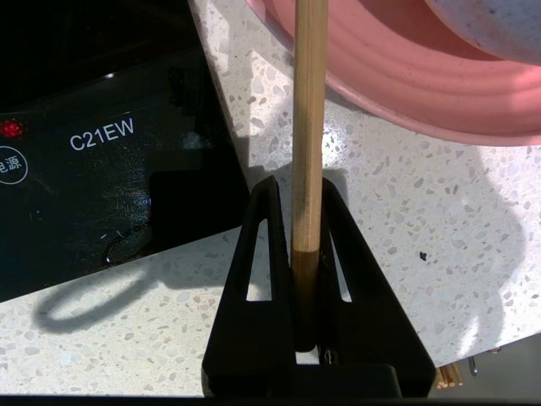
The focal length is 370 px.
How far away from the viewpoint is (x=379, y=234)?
0.145 m

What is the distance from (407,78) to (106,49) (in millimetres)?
95

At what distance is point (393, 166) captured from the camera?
0.451ft

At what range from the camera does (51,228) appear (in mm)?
122

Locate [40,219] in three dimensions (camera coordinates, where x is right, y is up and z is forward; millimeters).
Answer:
(-78, -6, 121)

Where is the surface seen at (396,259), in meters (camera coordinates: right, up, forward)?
(0.051, -0.023, 0.149)

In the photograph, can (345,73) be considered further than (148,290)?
No

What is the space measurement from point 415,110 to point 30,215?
0.418ft

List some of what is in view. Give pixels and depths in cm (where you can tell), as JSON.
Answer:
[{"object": "chopstick", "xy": [307, 129]}, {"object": "black induction hob", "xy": [39, 170], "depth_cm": 11.6}]

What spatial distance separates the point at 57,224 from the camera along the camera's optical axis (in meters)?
0.122

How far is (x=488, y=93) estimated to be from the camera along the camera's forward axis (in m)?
0.123

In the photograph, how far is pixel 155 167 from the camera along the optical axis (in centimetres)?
12.1

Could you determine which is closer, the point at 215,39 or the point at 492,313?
the point at 215,39

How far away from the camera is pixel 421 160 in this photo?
138 mm

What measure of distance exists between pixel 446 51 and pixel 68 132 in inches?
4.97

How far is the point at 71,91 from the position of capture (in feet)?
0.365

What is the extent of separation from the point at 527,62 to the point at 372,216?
67 millimetres
